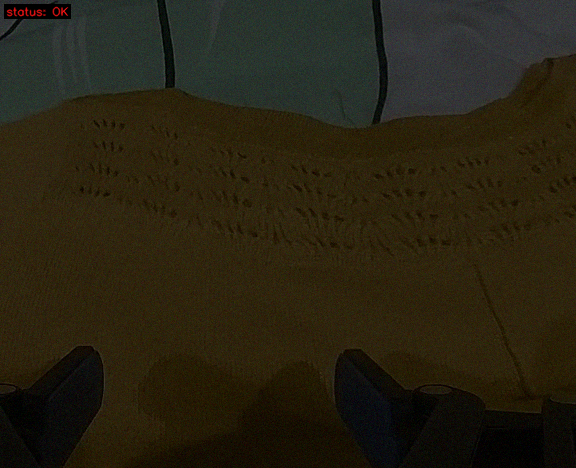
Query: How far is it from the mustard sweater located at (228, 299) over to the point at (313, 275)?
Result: approx 2.8 cm
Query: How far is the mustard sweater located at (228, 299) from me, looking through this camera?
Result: The camera is 18.4 cm from the mustard sweater located at (228, 299).
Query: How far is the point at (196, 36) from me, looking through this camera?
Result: It's about 27.3 cm away.
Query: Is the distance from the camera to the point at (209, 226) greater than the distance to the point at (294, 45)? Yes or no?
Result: No
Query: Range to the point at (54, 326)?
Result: The depth is 17.5 cm.
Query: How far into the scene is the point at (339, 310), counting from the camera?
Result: The point at (339, 310) sits about 18.1 cm away.
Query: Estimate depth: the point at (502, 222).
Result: It's 20.1 cm away.
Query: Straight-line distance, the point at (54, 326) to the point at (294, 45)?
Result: About 17.1 cm apart.
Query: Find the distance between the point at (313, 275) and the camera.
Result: Approximately 18.9 cm.
